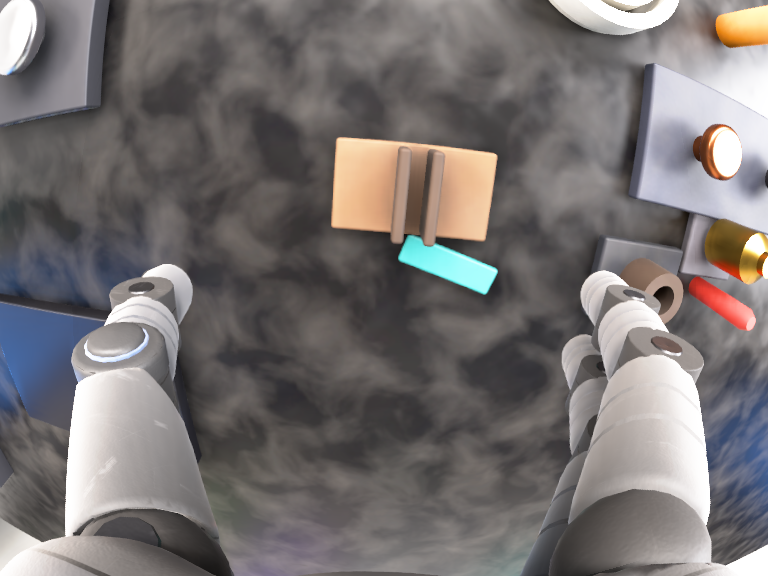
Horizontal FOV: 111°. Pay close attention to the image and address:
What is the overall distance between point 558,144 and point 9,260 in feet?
1.445

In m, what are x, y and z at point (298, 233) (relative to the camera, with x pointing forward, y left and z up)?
(0.233, 0.051, 0.033)

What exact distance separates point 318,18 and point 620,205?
0.217 meters

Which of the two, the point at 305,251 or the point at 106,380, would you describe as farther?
the point at 305,251

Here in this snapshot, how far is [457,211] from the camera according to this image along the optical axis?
0.219m

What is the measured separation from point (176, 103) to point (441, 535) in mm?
436

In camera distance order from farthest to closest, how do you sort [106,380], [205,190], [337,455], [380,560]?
1. [380,560]
2. [337,455]
3. [205,190]
4. [106,380]

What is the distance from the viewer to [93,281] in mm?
247

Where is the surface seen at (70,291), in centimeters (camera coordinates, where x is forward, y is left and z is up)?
(25.0, 25.2, -0.3)

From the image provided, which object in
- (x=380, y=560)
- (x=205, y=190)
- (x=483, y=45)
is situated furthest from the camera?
(x=380, y=560)

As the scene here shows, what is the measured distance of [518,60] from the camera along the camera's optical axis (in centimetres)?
19.2

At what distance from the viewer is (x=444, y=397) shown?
278mm

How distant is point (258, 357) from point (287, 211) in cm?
10.7

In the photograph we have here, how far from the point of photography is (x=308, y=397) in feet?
0.917

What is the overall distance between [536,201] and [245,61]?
19.1 centimetres

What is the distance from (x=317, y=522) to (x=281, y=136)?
344 mm

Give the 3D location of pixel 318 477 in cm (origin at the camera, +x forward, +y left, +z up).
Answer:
(31.4, 5.7, -16.4)

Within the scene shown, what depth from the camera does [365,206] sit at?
219 millimetres

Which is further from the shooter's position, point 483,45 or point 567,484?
point 483,45

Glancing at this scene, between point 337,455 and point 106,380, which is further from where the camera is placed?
point 337,455

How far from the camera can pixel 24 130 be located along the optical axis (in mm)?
199

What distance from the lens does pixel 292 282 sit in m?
0.245

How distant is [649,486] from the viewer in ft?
0.143
